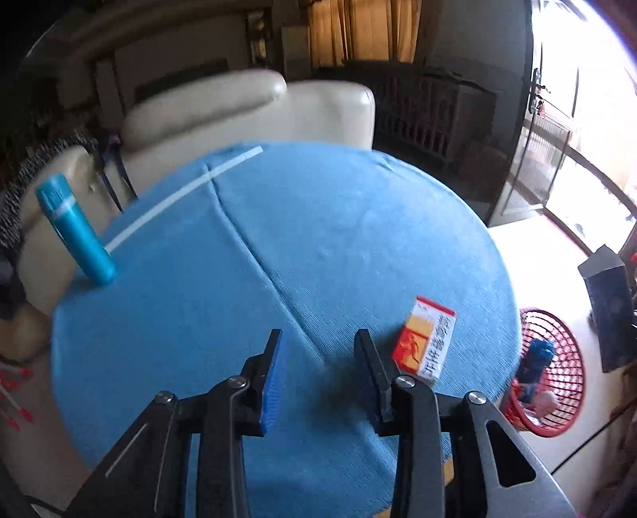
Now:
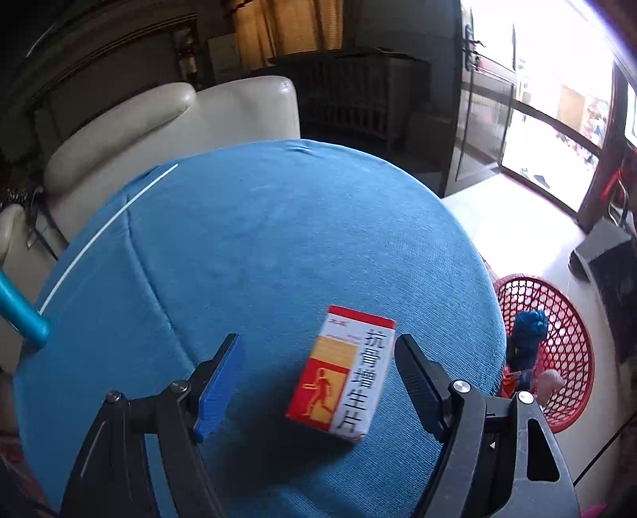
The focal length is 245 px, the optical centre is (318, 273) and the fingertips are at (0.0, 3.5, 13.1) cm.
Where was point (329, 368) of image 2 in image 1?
[416, 334]
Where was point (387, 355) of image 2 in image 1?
[451, 332]
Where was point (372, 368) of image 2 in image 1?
[442, 339]
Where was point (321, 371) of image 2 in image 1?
[412, 336]
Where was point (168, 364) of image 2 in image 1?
[272, 320]
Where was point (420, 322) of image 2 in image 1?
[466, 321]
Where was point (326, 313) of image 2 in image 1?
[413, 299]
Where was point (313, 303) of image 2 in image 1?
[398, 294]
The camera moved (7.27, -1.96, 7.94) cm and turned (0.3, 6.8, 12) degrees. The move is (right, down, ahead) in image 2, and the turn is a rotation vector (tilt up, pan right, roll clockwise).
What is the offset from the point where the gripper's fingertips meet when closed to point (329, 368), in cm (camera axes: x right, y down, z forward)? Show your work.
Same point in image 1: (416, 334)
Lens distortion: too large to triangulate
Estimated depth ≈ 14.0 cm
Right of the camera ≈ 0.7 cm
Down from the camera ≈ 5.7 cm
From the fingertips = (right, down, depth) − fingertips = (0.7, 5.7, 14.0) − (0.0, 3.5, 13.1) = (0.7, 2.2, 0.9) cm
Between the fingers? no
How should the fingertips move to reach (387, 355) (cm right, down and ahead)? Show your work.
Same point in image 1: (451, 332)
Lens distortion: large, but it mostly cancels out here
With the camera's turn undone = (451, 332) rotated by (-0.3, -6.8, -12) degrees = (424, 306)
Shift in y = 306 − 355 = -49 px
Pixels from centre = 306 − 273 = 33 px
Depth = (focal length × move down − pixels from centre × move ahead) / shift = (245 × (-1.96) − 33 × 7.94) / (-49) = (-480.2 − 262.02) / (-49) = -742.22 / (-49) = 15.1 cm
Right of the camera ≈ 4.6 cm
Down from the camera ≈ 5.4 cm
From the fingertips = (right, down, depth) − fingertips = (4.6, 5.4, 15.1) − (0.0, 3.5, 13.1) = (4.6, 1.9, 2.0) cm
Between the fingers? no
